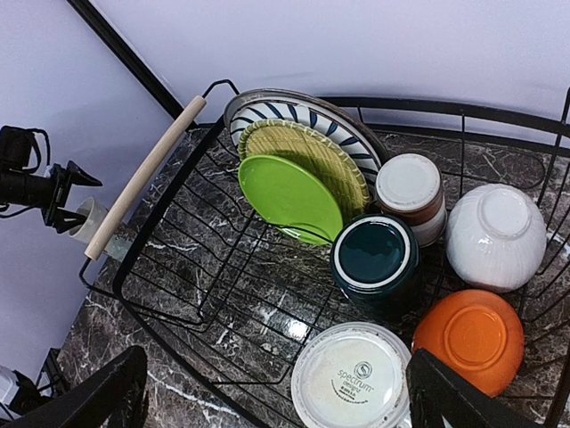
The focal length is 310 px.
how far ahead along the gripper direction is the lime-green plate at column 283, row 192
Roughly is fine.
12 in
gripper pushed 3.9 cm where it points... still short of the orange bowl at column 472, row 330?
yes
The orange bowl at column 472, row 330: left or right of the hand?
right
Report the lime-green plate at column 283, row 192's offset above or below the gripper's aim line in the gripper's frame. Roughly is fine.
2 in down
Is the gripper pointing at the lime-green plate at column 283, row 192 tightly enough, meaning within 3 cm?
no
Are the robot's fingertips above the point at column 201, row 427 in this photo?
yes
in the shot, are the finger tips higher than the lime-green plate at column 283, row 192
no
